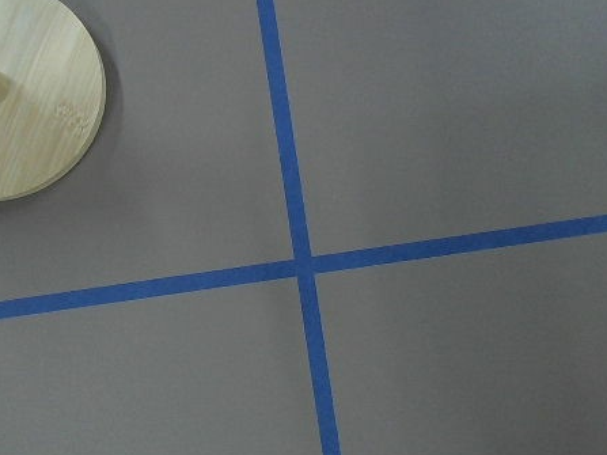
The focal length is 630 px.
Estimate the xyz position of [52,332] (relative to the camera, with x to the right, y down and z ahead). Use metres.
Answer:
(-0.143, 0.059, 0.351)

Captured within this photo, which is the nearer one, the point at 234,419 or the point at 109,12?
the point at 234,419

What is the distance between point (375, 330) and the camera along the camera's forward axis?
35.7cm

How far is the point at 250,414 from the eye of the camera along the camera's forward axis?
1.146 feet

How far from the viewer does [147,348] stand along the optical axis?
35.2 centimetres

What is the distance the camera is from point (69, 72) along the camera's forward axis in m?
0.36

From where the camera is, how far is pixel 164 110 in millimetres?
369

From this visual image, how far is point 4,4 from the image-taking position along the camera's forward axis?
14.15 inches

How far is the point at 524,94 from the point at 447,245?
0.10 metres

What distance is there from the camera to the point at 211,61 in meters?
0.37

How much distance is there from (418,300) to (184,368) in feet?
0.45

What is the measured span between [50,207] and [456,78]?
248 millimetres

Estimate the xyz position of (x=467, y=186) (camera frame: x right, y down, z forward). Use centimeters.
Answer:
(9.4, -2.3, 37.0)

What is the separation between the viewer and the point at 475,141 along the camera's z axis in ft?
1.22

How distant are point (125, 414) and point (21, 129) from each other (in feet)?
0.56

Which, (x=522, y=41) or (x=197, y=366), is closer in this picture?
(x=197, y=366)

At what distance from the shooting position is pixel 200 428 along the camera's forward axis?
0.35 m

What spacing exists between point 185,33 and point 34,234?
0.15 meters

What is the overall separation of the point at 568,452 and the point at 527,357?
56 millimetres

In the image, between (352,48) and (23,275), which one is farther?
(352,48)

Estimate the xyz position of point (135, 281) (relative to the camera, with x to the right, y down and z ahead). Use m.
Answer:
(-0.096, 0.031, 0.356)
